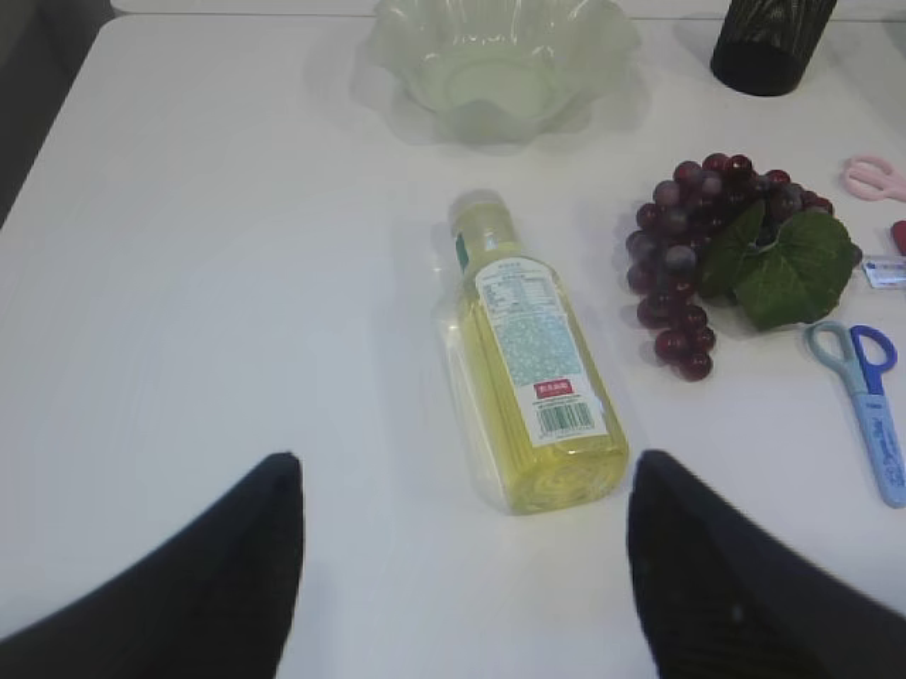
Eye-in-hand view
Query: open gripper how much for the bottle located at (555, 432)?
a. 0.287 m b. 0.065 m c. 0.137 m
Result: b
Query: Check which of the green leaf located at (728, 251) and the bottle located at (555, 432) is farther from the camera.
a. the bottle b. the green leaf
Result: b
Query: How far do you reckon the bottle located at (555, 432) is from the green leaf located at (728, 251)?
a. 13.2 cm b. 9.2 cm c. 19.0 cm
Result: c
